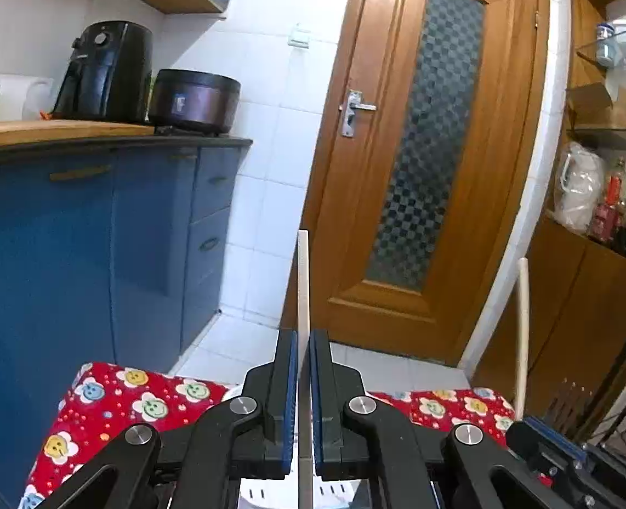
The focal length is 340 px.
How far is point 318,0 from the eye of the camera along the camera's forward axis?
1.078 m

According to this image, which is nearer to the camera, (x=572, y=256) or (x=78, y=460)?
(x=78, y=460)

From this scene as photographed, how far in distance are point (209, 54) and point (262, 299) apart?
3.611ft

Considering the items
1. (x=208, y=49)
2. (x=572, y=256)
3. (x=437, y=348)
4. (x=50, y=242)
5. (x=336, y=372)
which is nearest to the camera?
(x=336, y=372)

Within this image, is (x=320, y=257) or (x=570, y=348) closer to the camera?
(x=570, y=348)

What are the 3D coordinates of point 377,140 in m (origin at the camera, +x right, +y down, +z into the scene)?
(0.247, -0.430, 1.218)

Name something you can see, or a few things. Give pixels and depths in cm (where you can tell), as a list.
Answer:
- wooden door [423,139]: 120.5 cm
- pale chopstick [303,281]

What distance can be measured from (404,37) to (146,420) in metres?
1.381

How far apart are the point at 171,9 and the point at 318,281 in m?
1.349

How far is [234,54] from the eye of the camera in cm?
118.2

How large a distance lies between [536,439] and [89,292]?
70.7cm

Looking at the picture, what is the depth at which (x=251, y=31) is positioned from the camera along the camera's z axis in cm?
114.6

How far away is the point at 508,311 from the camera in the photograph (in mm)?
1190

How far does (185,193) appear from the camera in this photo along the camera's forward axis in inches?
35.77

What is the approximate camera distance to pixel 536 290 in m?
1.032

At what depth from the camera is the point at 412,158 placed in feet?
4.049

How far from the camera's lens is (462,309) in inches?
54.52

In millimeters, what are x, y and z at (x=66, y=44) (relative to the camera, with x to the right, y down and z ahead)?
(-778, -665, 698)
